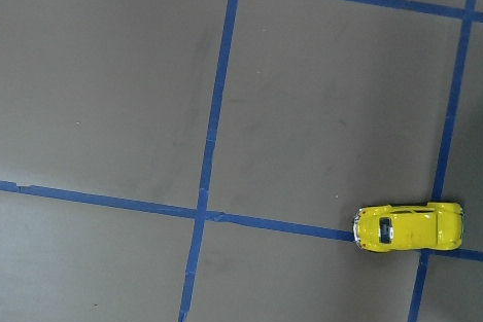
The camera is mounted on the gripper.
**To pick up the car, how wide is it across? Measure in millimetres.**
42 mm

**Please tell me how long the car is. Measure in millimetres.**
104 mm

